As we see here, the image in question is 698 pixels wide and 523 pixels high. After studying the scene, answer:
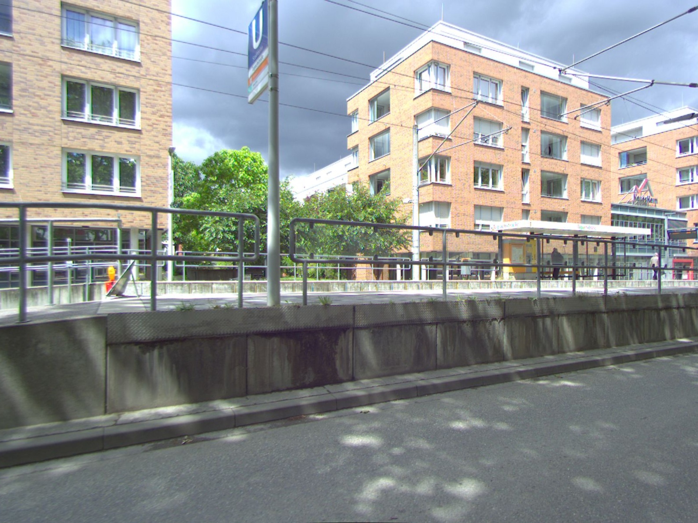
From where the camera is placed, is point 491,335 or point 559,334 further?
point 559,334

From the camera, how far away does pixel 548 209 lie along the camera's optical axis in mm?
33271

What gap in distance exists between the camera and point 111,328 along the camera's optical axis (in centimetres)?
369

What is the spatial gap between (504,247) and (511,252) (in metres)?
0.37

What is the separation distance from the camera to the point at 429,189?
25825mm

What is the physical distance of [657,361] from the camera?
6.52m

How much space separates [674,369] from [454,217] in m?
21.1

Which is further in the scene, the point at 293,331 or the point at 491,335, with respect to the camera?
the point at 491,335

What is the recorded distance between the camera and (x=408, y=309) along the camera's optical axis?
521 centimetres

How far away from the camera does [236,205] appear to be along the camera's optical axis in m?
19.3

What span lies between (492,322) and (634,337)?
11.9 feet

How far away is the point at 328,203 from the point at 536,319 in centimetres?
1687

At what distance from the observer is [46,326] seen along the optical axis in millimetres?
3467

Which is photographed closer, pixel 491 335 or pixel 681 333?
pixel 491 335

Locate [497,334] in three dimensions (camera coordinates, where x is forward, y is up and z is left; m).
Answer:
(5.90, -0.98, -2.07)

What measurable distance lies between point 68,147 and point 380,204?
44.5 ft

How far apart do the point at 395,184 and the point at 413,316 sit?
2477 centimetres

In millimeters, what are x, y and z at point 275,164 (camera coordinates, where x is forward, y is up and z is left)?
(4655, 1007, 791)

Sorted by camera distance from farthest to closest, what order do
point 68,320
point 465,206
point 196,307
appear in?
point 465,206 > point 196,307 > point 68,320

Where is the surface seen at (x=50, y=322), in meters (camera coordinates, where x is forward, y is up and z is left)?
(3.52, -0.47, 2.40)

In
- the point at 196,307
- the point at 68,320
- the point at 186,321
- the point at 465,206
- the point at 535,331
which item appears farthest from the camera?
the point at 465,206

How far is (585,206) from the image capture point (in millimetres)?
33170

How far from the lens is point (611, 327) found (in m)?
7.27
